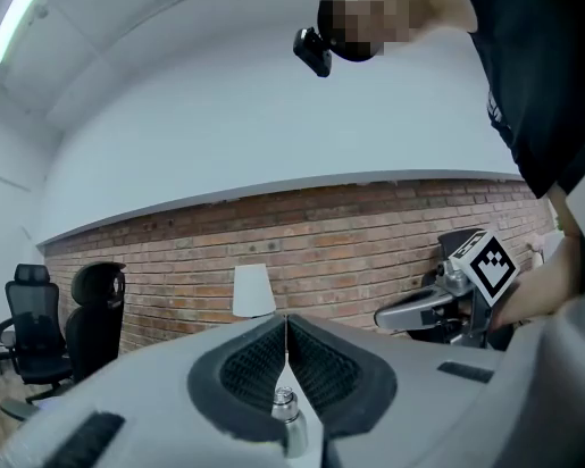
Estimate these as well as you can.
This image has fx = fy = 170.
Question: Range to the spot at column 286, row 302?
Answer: Maybe 0.694 m.

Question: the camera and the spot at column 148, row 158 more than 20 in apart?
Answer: yes

